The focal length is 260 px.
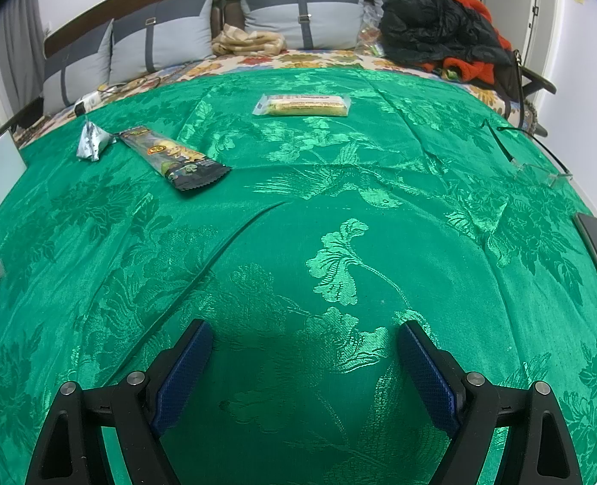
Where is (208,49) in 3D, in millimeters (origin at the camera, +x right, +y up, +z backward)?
(-394, 851, -887)

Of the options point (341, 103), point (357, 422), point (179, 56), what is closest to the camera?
point (357, 422)

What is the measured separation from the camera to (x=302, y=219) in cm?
15.7

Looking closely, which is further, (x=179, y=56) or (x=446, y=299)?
(x=179, y=56)

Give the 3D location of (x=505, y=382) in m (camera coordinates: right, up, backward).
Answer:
(0.104, -0.068, -0.087)

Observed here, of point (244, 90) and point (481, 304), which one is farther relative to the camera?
point (244, 90)

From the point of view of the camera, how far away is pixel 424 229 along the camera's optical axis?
150 mm

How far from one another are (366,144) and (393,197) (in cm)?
7.1

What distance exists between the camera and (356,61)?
2.478ft

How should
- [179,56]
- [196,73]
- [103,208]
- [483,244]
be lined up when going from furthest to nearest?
[179,56] → [196,73] → [103,208] → [483,244]

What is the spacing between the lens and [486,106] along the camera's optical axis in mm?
341

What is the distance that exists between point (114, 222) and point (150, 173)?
0.060 metres

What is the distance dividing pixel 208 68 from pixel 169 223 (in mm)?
891

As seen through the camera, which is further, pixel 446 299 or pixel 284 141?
pixel 284 141

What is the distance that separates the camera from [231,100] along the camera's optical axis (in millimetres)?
301

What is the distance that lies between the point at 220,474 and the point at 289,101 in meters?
0.304

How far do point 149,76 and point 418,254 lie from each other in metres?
1.239

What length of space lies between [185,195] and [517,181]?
0.300 m

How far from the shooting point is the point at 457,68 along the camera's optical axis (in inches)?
26.09

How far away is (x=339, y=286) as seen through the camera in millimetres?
128

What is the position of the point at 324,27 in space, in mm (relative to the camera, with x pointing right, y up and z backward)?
(108, 919, -845)

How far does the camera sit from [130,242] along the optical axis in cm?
15.0

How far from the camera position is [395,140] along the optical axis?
222 millimetres
